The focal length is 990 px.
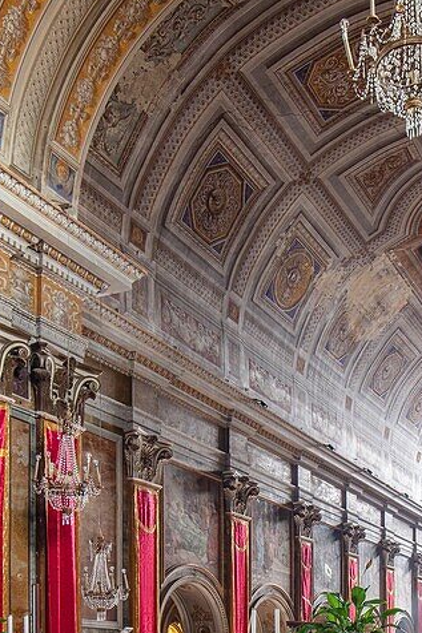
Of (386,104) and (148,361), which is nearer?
(386,104)

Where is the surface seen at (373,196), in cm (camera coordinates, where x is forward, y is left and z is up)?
(1761, -292, 216)

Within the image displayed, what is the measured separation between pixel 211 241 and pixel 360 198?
121 inches

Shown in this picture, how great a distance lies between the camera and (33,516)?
1115cm

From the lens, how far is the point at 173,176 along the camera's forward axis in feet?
48.7

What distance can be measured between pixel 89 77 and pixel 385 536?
15400 millimetres

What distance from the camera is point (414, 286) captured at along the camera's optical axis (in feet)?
68.7

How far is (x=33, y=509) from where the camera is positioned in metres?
11.2

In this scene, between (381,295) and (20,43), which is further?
(381,295)

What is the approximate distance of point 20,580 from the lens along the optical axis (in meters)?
10.8

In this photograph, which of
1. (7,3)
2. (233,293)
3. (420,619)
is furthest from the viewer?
(420,619)

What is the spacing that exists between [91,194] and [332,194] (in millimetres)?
5119

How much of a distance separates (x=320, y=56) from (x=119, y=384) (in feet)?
18.6

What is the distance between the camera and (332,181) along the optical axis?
16860 millimetres

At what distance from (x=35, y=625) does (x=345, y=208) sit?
957 cm

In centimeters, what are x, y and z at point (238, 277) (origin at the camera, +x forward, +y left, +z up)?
(1698, -49, 67)

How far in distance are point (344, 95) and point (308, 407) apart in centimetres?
684

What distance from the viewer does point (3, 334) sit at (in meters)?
11.2

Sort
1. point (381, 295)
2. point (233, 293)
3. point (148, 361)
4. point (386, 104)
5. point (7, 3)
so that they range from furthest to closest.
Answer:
point (381, 295) > point (233, 293) > point (148, 361) > point (7, 3) > point (386, 104)

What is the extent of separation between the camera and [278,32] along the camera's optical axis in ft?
46.0

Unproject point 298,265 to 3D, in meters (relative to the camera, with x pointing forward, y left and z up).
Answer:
(18.11, -1.62, 0.94)

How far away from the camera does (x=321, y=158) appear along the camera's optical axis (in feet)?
53.5

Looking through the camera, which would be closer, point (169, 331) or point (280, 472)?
point (169, 331)
